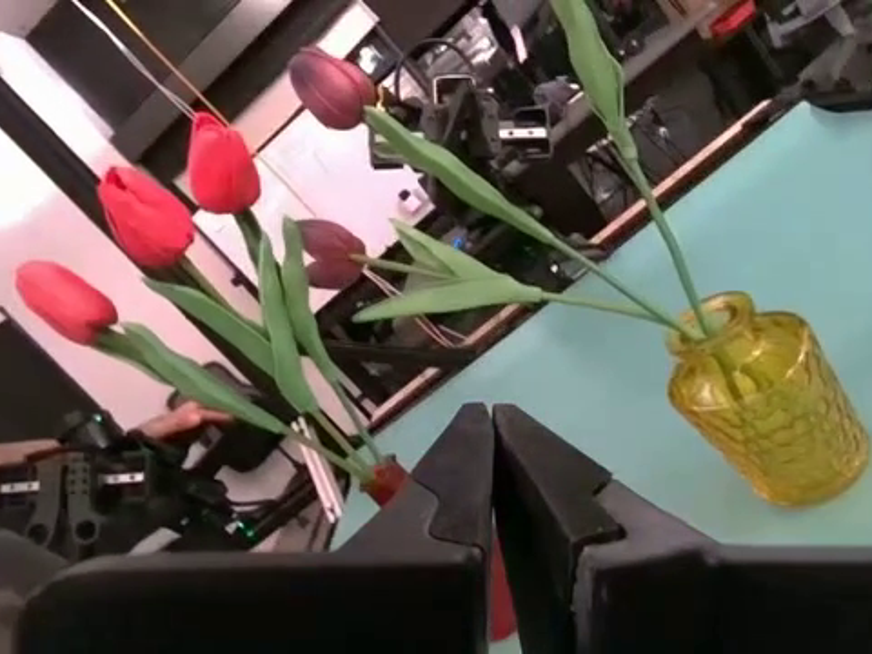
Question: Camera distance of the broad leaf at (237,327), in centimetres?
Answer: 29.1 centimetres

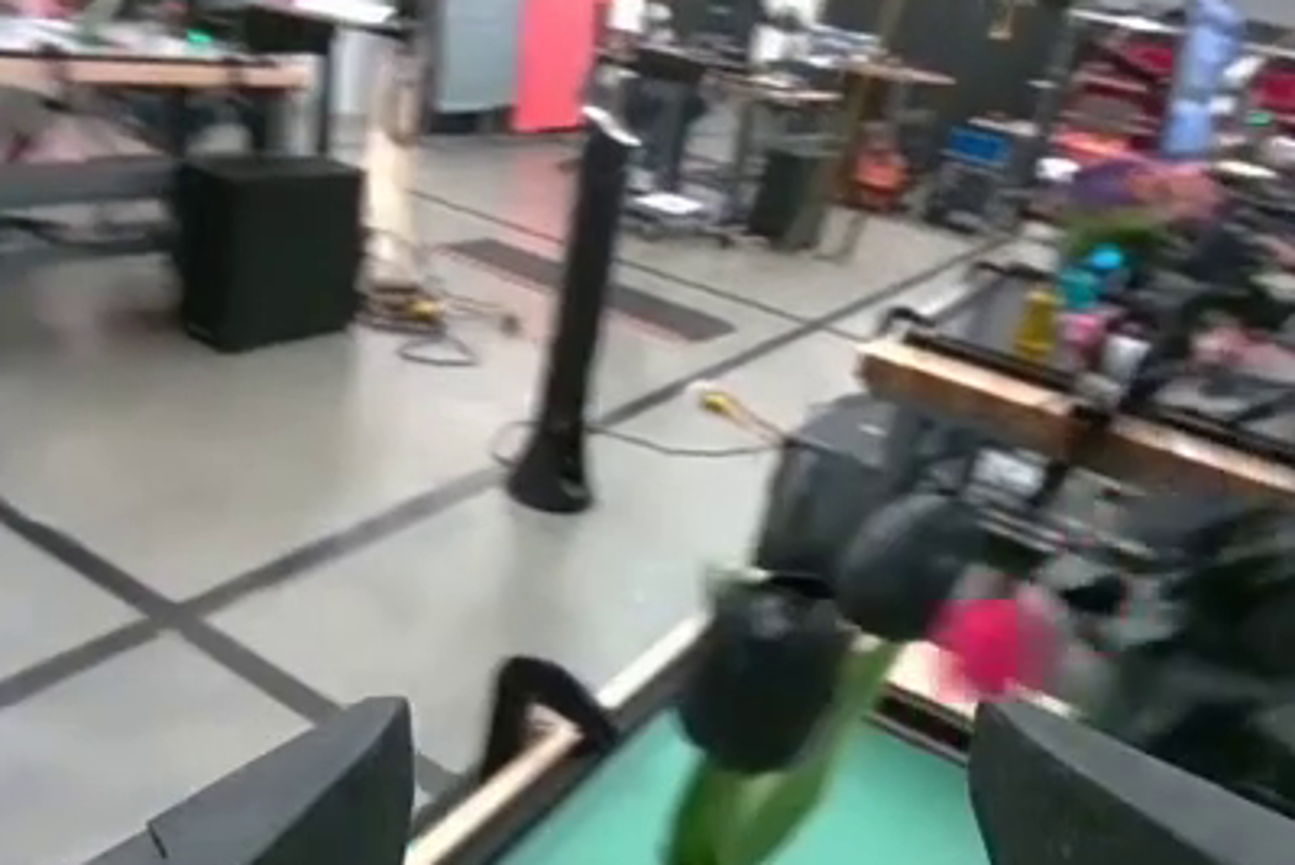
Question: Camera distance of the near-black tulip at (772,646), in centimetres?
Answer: 21.6 centimetres

